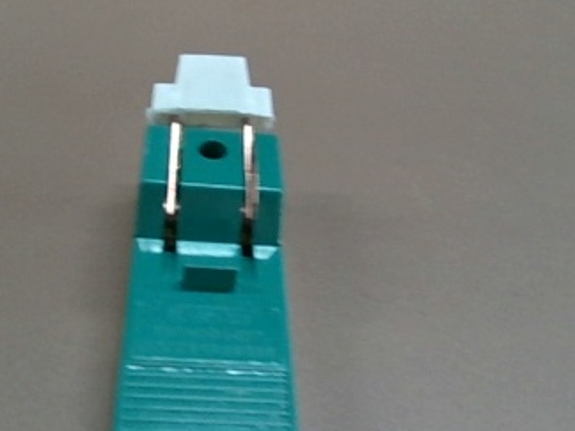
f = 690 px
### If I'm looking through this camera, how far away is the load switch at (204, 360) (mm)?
164 mm.

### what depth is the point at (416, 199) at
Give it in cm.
27.0 cm.

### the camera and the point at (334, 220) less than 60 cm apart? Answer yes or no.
Yes.

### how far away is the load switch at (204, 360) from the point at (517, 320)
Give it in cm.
11.7 cm.

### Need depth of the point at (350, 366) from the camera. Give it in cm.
20.8 cm.

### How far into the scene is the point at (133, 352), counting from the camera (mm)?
163 mm.

